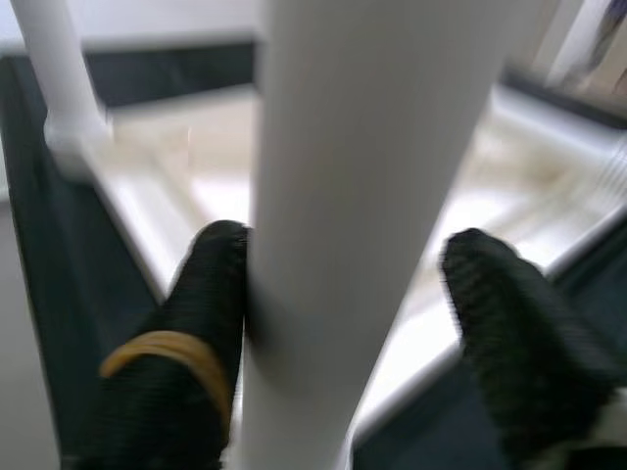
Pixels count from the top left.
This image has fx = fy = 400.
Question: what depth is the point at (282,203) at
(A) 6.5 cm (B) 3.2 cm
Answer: (A)

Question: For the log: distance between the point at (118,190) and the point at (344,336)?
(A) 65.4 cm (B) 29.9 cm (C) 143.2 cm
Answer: (B)

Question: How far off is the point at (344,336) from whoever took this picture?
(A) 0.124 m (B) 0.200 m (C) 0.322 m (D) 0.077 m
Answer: (D)

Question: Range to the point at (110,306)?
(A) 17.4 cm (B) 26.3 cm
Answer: (B)

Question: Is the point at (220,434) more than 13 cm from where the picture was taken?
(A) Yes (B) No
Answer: (B)

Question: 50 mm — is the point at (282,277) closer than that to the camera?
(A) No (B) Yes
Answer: (A)

